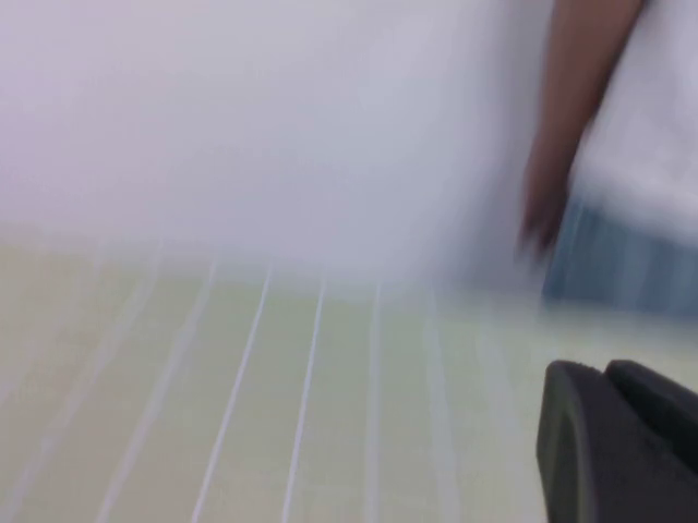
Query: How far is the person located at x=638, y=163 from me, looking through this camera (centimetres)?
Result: 66.1 cm
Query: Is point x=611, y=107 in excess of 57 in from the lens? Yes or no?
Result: No
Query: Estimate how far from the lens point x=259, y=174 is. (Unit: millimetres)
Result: 821 mm
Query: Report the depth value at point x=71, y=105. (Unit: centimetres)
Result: 76.6 cm
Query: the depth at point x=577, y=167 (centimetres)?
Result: 73.4 cm
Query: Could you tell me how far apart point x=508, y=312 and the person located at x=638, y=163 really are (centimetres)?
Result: 21.2 cm
